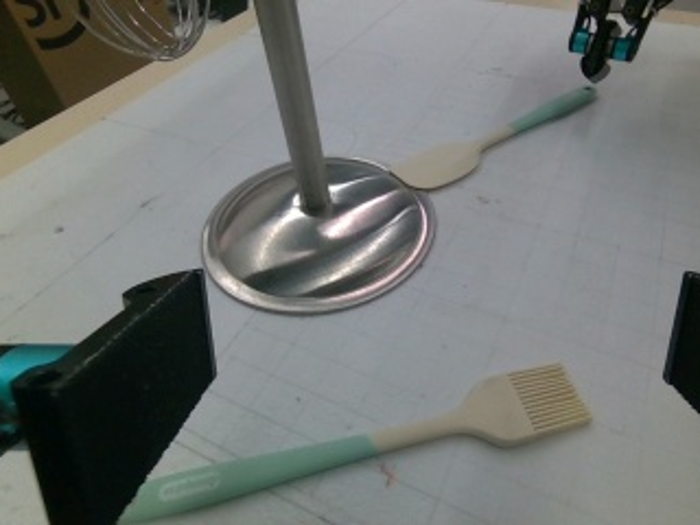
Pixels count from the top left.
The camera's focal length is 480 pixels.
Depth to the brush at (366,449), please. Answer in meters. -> 0.200 meters
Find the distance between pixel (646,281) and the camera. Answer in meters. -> 0.250 meters
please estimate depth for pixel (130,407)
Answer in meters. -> 0.072 meters
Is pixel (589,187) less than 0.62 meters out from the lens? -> yes
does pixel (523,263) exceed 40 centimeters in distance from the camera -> no
